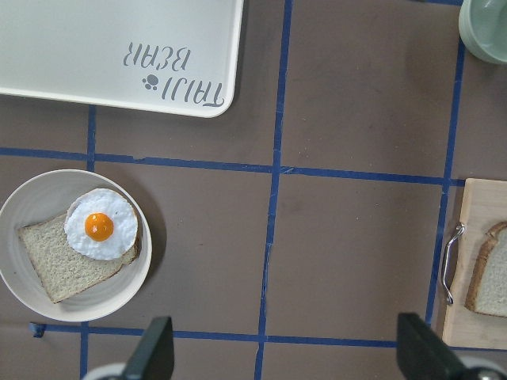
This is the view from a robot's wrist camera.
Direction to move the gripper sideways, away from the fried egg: right.
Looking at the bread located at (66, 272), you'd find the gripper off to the right in this shot.
